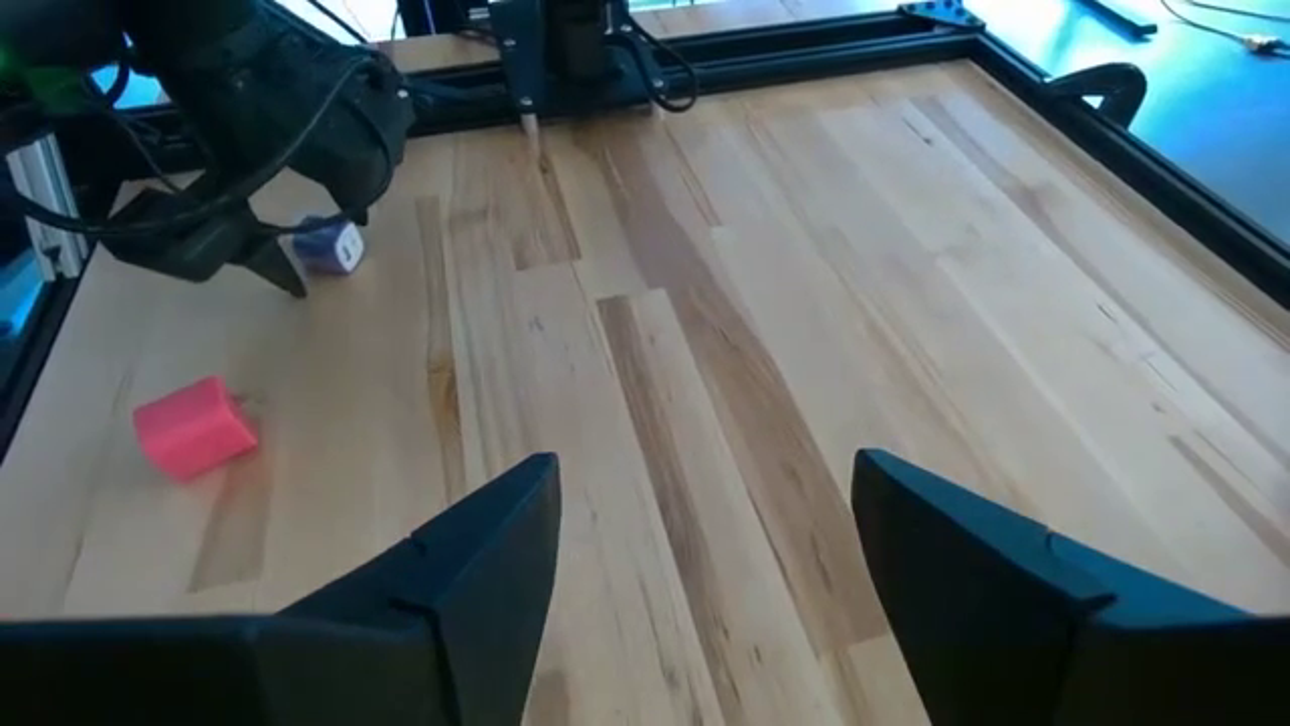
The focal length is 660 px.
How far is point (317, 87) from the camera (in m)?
0.313
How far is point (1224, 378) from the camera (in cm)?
36.9
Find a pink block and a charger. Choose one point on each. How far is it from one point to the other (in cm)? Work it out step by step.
Pink block: at (194, 428), depth ≈ 31.2 cm
Charger: at (327, 249), depth ≈ 40.8 cm
Gap in the image plane ≈ 10.4 cm
Depth gap = 40.8 - 31.2 = 9.6 cm
Distance = sqrt(gap in the image plane^2 + depth gap^2) = sqrt(10.4^2 + 9.6^2) = 14.2 cm
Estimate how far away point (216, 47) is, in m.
0.290
